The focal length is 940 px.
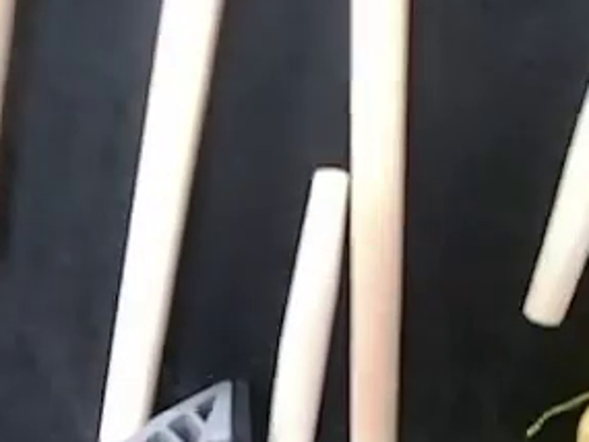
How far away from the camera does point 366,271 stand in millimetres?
118

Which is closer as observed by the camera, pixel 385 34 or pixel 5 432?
pixel 385 34

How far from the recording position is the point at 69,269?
12.4cm

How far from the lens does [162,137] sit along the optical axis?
115mm

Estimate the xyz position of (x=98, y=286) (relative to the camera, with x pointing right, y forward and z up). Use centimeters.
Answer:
(-2.6, 12.5, -0.9)

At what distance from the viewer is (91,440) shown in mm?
134

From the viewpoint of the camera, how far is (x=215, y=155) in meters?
0.116

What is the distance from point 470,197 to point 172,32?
0.040 metres

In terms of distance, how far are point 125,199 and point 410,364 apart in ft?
0.141

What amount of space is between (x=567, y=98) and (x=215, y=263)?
0.156ft

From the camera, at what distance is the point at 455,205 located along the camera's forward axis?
11.5cm

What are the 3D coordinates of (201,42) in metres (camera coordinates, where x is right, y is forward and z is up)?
(-0.011, 0.110, 0.021)

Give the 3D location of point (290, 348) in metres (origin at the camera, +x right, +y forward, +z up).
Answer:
(-0.001, 0.125, -0.017)

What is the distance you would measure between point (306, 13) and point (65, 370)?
0.060m

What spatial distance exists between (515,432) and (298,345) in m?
0.032

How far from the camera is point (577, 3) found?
105mm

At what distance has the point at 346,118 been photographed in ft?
0.371

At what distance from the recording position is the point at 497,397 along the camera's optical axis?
12.4 centimetres
